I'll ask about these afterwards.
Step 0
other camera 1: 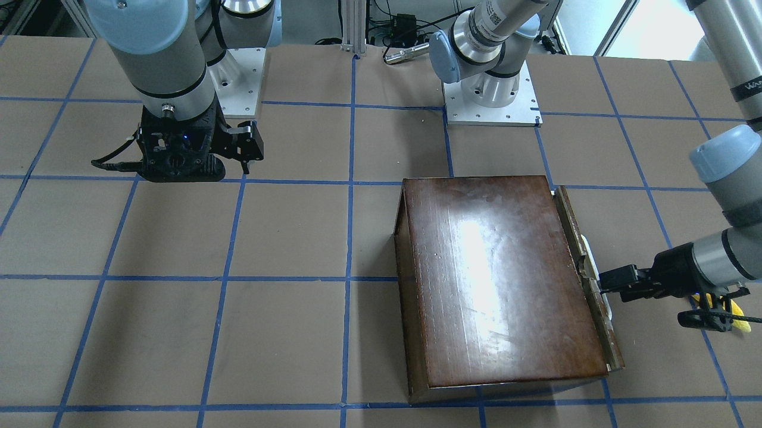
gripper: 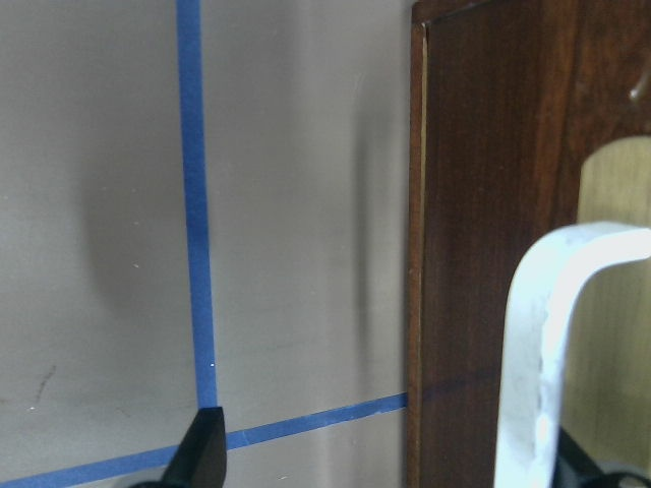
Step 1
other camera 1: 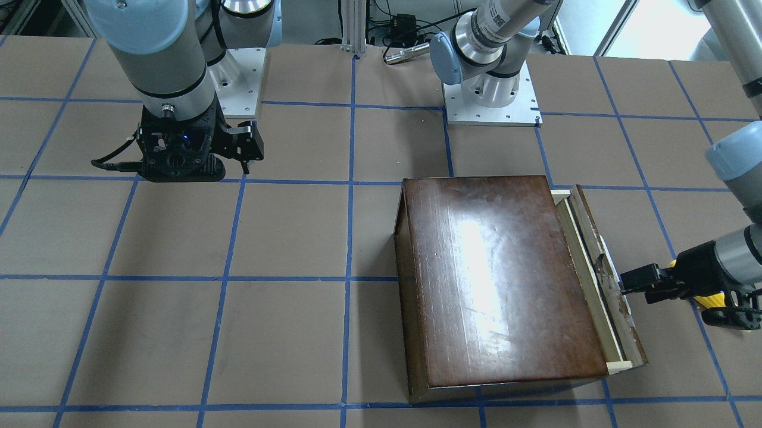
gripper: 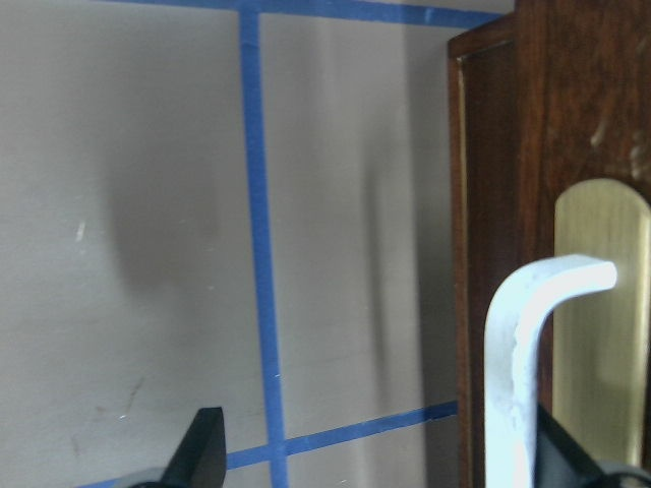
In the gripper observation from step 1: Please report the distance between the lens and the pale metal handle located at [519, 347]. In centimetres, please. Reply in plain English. In camera coordinates, the pale metal handle located at [519, 347] has a depth of 13.1 centimetres.
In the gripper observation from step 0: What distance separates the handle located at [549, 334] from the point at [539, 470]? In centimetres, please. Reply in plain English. Straight-line distance, the handle located at [549, 334] to the point at [539, 470]: 3.5 centimetres.
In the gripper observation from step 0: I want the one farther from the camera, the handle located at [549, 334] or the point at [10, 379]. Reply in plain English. Of the two, the handle located at [549, 334] and the point at [10, 379], the farther is the point at [10, 379].
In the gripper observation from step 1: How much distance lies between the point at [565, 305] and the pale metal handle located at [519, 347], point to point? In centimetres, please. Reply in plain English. Measured point to point, the point at [565, 305] and the pale metal handle located at [519, 347] are 3.9 centimetres apart.
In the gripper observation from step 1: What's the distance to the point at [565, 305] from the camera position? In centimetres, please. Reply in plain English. The camera depth at the point at [565, 305] is 15.8 centimetres.
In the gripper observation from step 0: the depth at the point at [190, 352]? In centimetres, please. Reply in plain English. Looking through the camera, the point at [190, 352] is about 24.8 centimetres away.
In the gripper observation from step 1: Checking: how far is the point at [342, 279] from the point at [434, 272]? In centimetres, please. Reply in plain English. Going straight from the point at [342, 279] to the point at [434, 272] covers 6.3 centimetres.
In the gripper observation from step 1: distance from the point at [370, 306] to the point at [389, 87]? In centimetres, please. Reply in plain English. The vector from the point at [370, 306] to the point at [389, 87] has a length of 12.9 centimetres.
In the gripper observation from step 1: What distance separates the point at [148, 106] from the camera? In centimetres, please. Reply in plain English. Seen from the camera, the point at [148, 106] lies at a depth of 22.6 centimetres.
